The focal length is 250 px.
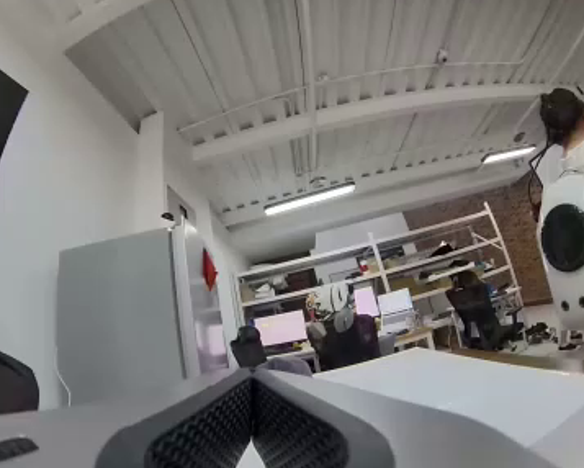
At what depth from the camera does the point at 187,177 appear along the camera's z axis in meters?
1.989

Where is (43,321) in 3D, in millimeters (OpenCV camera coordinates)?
(-870, 314, 582)

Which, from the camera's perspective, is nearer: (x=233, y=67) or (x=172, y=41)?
(x=172, y=41)

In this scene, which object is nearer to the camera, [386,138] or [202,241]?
[202,241]

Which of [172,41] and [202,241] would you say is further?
[172,41]

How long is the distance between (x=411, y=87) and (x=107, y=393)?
3177 millimetres

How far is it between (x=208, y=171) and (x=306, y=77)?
1.474 m

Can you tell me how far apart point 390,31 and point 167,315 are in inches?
94.92

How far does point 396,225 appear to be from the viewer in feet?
14.002

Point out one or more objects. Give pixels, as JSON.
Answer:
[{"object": "microwave", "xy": [476, 393]}]

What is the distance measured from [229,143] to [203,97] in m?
0.532

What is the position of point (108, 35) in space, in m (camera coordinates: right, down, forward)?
(-1.097, -1.295, 1.057)

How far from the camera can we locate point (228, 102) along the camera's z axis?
75.62 inches

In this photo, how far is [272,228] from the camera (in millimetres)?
3844

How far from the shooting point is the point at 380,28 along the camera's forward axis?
5.268 feet

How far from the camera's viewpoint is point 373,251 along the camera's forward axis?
139.57 inches

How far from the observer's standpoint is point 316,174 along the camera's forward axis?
3.330 m

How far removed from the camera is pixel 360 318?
1.524m
